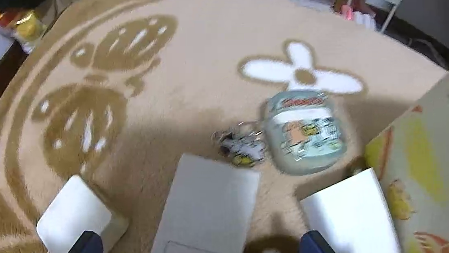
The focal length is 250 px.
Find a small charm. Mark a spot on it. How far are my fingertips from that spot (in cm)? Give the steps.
Where the fingertips would meet: at (200, 228), depth: about 13.1 cm
Small charm: at (242, 144), depth: about 16.7 cm
Forward = object depth - fingertip depth = 16.7 - 13.1 = 3.6 cm
Right of the fingertips: about 2.8 cm
Down from the fingertips: about -4.7 cm
Distance = sqrt(forward^2 + right^2 + down^2) = sqrt(3.6^2 + 2.8^2 + (-4.7)^2) = 6.5 cm
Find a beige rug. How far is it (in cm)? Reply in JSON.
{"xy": [131, 83], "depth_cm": 20.3}
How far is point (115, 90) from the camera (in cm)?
20.3
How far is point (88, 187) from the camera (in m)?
0.14
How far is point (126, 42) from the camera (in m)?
0.23
